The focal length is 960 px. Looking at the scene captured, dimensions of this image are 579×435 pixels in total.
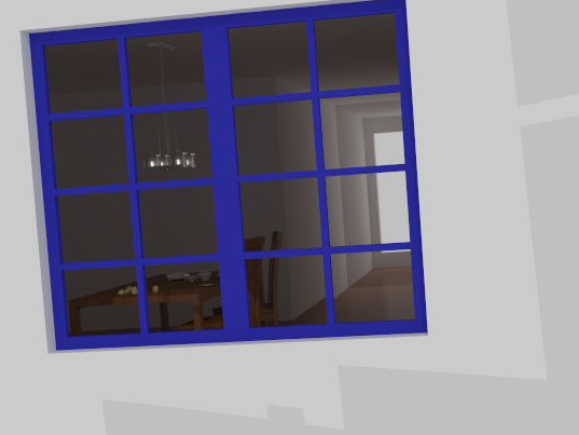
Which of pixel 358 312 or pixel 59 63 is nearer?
pixel 59 63

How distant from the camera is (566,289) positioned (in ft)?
12.7

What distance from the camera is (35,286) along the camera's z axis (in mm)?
4341

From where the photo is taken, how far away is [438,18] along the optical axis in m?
3.93

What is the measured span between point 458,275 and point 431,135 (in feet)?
1.95

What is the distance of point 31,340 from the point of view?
4.36 metres

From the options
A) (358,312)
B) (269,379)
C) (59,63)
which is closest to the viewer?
(269,379)

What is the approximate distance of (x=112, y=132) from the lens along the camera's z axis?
32.0 ft

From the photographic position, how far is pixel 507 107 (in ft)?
12.8

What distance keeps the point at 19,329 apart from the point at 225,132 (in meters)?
1.28

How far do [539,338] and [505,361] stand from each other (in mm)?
172

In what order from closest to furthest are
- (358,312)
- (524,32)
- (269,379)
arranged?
(524,32)
(269,379)
(358,312)

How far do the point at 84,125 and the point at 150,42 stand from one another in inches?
119

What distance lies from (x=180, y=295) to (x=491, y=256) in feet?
9.41

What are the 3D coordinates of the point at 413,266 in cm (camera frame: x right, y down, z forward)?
(53, 21, 408)

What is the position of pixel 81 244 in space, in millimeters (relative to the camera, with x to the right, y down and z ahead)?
(-2100, 275, 9861)

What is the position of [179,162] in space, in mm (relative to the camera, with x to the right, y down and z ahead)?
(-795, -399, 7042)

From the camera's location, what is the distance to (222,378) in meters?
4.18

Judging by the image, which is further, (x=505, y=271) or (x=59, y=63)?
(x=59, y=63)

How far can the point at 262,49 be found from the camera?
7620 millimetres

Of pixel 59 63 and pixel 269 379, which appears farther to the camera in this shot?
pixel 59 63

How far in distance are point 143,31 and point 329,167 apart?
8029mm

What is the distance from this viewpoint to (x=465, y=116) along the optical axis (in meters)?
3.92
